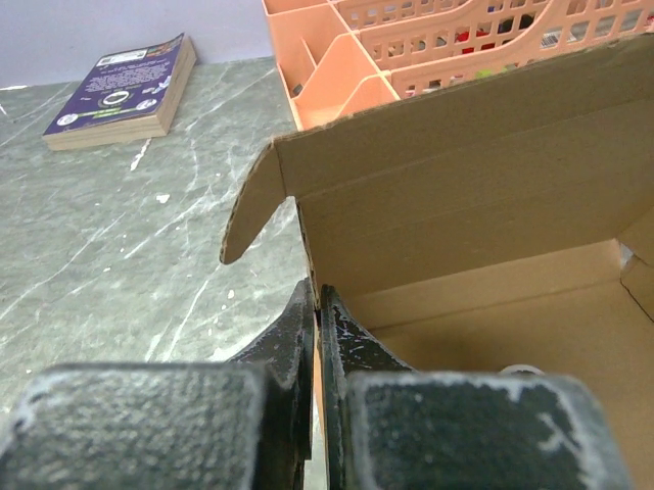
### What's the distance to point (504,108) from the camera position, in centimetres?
12.6 cm

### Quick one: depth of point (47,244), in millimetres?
336 mm

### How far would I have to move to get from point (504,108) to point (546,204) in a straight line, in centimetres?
8.1 cm

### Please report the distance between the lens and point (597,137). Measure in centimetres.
14.6 cm

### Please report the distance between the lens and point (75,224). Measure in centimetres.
35.0 cm

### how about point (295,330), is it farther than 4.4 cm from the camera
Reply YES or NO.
YES

